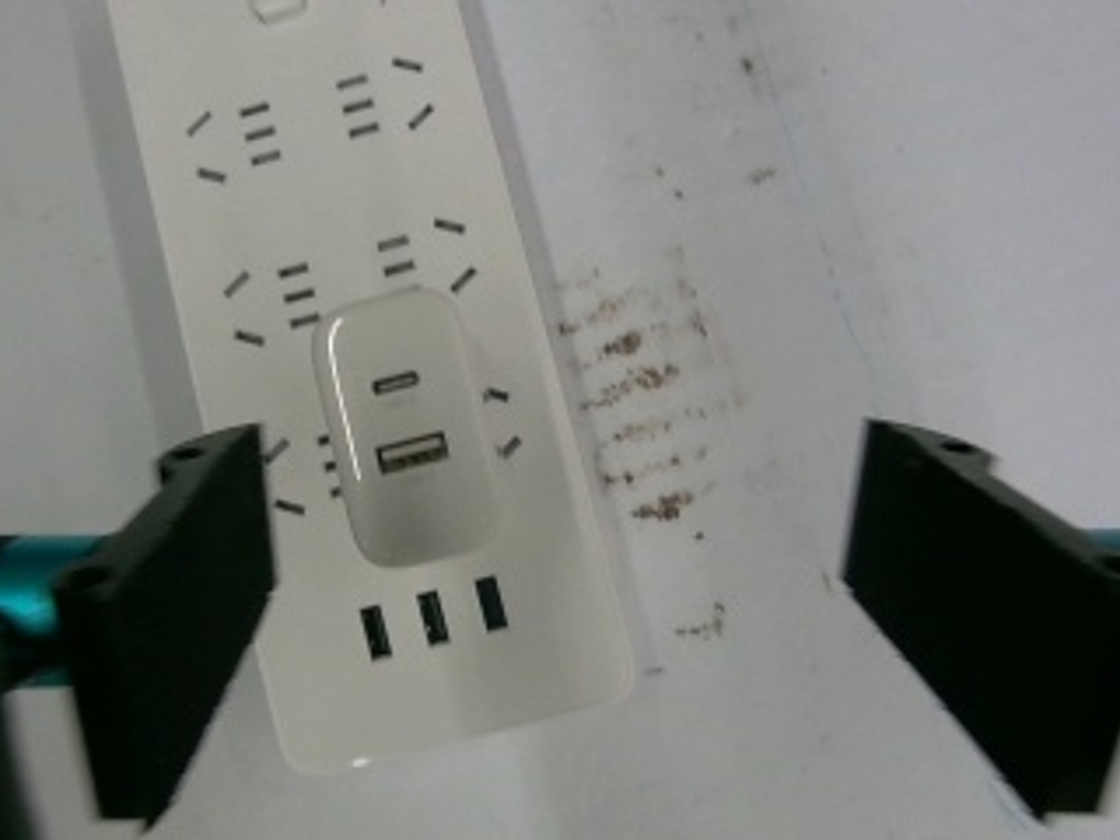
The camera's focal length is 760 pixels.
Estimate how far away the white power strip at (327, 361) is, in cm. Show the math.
Physical span ≈ 8.3 cm
Opposite edges: (199, 392), (536, 311)
Span in the image = √((536 − 199)² + (392 − 311)²) = 347 px
Depth = focal length × physical span ÷ span in the image = 760 × 8.3 ÷ 347 = 18.2 cm
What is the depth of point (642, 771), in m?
0.200
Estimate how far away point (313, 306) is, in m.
0.182
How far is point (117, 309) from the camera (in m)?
0.215
